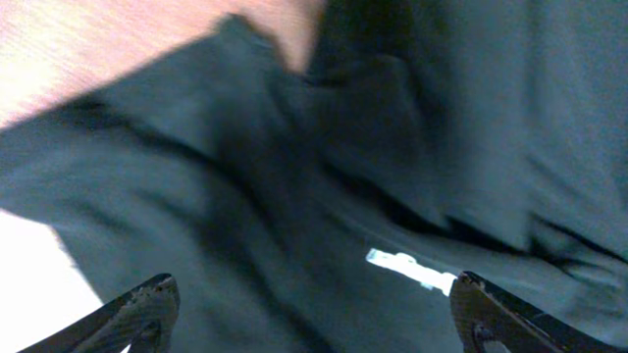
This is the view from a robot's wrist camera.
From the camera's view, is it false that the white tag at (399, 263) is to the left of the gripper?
yes
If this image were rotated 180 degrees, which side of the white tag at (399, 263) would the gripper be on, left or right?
right
